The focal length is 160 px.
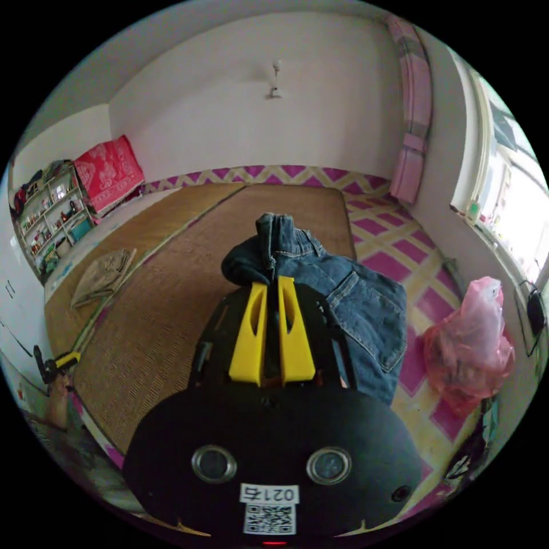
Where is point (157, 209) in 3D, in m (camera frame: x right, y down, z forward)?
(-1.103, -0.653, 1.198)

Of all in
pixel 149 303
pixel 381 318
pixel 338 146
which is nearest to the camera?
pixel 381 318

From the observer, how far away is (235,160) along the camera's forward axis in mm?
1415

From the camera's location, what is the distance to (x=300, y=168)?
4.363ft

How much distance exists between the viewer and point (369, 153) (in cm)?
107.7

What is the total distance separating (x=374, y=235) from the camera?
0.767 metres

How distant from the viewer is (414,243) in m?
0.723

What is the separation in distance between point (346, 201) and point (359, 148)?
629 mm

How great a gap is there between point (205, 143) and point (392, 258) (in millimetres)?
2037

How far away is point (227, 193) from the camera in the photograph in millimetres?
1265

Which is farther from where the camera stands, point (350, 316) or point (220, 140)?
point (220, 140)

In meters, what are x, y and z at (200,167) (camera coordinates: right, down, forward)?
(-0.885, -1.311, 1.523)

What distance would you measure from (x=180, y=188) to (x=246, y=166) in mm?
948

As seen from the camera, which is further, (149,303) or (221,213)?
(221,213)

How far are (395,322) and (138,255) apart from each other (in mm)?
1112

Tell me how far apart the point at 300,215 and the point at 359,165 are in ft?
3.173

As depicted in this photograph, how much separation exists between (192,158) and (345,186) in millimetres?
1743

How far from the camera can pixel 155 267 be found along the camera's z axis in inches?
24.68

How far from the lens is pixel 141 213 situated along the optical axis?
3.979 feet

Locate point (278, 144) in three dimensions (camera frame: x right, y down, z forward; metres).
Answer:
(0.023, -1.280, 1.228)

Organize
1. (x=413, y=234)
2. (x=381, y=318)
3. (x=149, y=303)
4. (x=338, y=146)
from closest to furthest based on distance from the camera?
(x=381, y=318) → (x=149, y=303) → (x=413, y=234) → (x=338, y=146)

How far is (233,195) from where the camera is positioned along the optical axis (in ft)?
4.007
